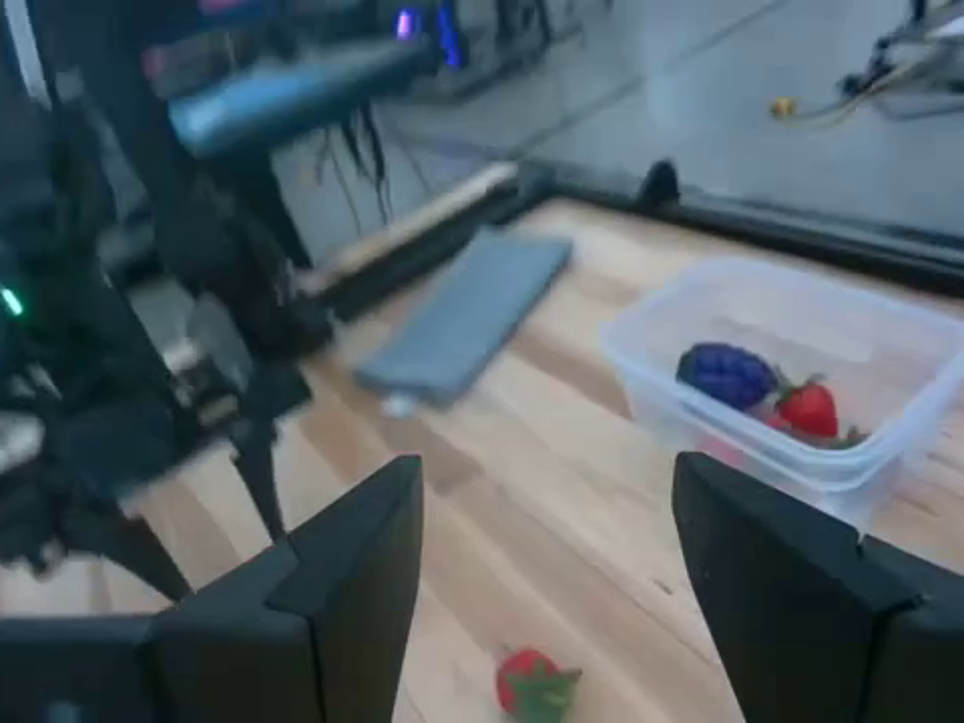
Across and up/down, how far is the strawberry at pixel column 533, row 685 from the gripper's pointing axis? It's 1.0 centimetres right and 19.3 centimetres down in the gripper's frame.
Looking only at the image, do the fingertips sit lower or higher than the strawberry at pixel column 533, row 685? The fingertips are higher in the image.
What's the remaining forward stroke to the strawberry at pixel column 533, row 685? Around 13.8 centimetres forward.
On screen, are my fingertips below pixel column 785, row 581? No.
